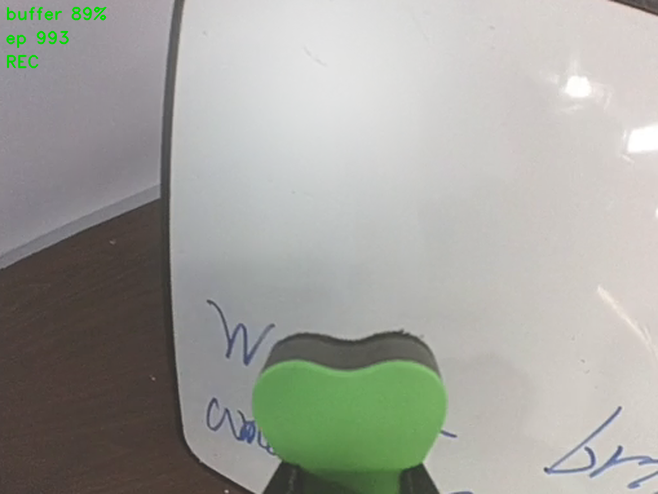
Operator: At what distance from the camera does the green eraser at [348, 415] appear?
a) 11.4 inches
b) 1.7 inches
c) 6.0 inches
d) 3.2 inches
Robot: d)
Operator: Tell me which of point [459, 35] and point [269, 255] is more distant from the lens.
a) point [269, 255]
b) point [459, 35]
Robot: a)
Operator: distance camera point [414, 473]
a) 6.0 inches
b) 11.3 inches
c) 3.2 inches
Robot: c)
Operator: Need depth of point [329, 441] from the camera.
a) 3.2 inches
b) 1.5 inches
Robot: a)
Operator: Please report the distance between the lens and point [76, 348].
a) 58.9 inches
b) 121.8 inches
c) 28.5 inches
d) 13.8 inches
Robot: d)
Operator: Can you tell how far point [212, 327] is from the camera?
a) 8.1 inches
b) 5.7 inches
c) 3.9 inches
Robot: a)
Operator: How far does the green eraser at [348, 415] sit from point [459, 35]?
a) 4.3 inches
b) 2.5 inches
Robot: a)
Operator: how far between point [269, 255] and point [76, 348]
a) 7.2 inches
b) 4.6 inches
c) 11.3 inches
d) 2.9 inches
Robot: c)
